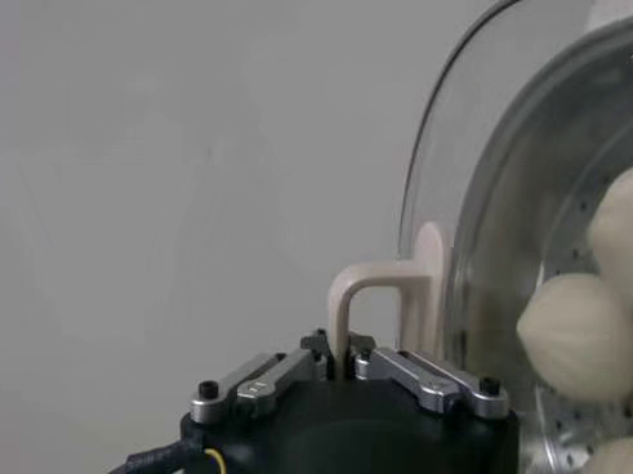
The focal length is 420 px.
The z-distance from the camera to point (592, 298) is 24.4 cm.
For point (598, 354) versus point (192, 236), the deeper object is point (192, 236).
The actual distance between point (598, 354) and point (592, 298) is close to 3.2 cm.
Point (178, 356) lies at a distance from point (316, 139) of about 31.4 cm.
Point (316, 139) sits 50.1 cm from the camera.
